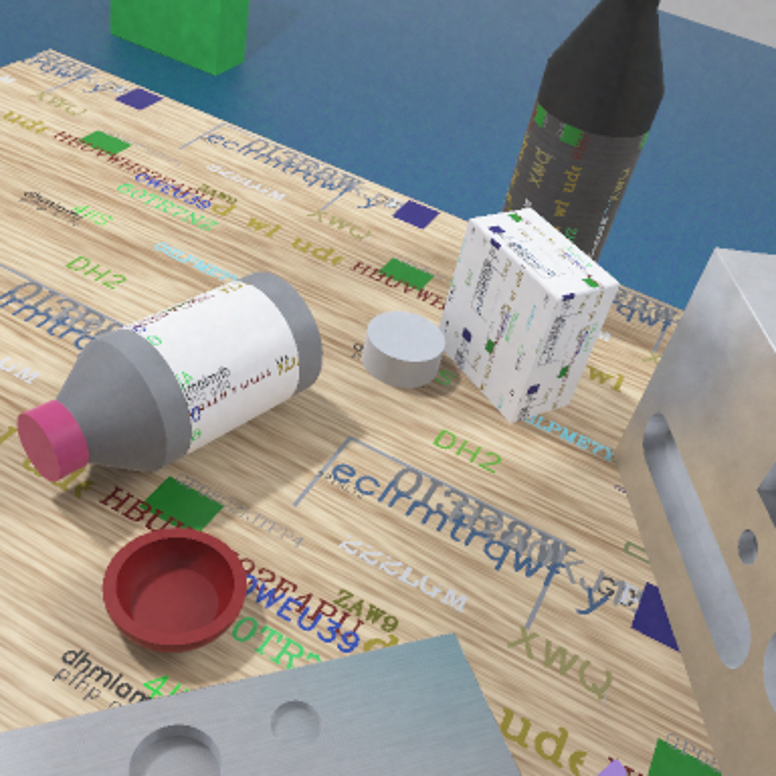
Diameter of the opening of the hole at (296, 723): 1.7 centimeters
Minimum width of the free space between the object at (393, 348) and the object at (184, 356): 4.4 centimeters
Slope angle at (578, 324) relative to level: 90°
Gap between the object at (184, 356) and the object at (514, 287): 9.1 centimeters
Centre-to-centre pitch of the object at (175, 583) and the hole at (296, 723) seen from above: 7.2 centimeters
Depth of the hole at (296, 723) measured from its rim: 0.3 centimeters
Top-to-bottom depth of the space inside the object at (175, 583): 1.3 centimeters
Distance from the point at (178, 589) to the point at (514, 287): 20.8 centimeters
